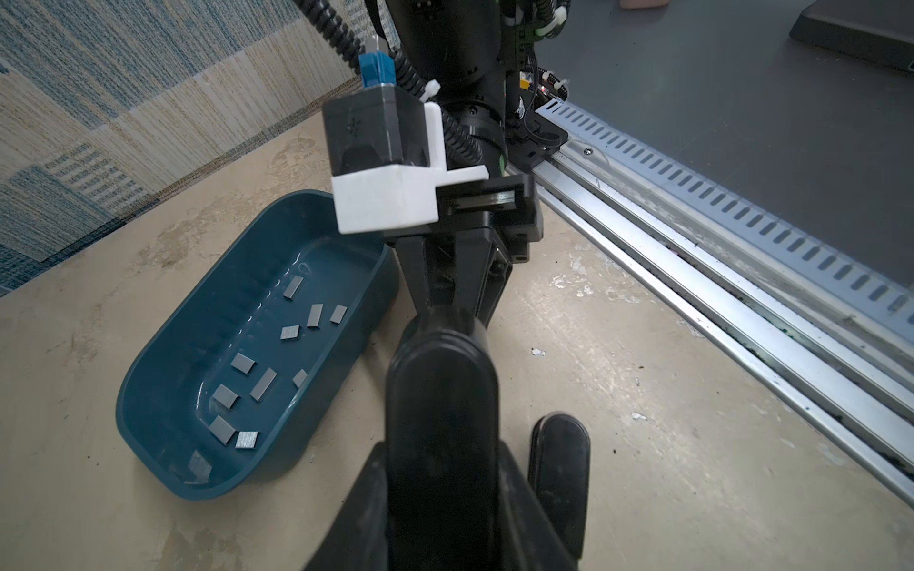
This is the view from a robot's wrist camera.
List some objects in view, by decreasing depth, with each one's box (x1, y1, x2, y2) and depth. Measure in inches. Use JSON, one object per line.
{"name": "blue plastic bin", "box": [116, 190, 399, 500], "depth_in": 12.2}
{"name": "small gray tile", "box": [212, 384, 238, 409], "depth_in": 12.0}
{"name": "small gray tile", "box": [209, 416, 236, 445], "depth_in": 11.3}
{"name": "small gray tile", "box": [236, 431, 258, 449], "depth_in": 11.0}

